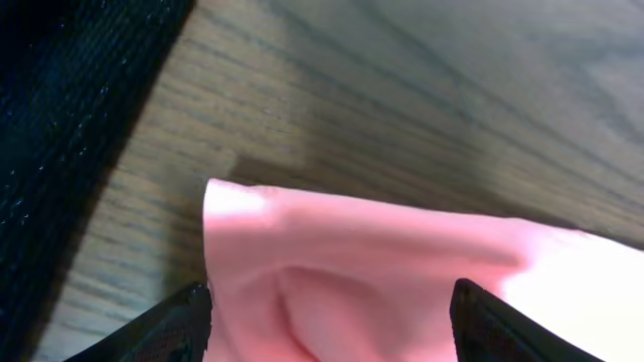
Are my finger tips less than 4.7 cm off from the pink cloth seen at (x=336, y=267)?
yes

